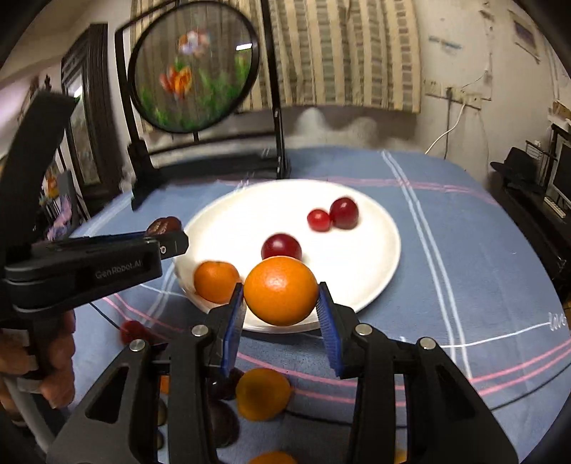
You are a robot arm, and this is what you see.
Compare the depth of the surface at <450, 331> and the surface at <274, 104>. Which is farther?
the surface at <274, 104>
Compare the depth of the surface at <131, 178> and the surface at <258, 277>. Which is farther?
the surface at <131, 178>
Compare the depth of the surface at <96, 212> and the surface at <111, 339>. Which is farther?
the surface at <96, 212>
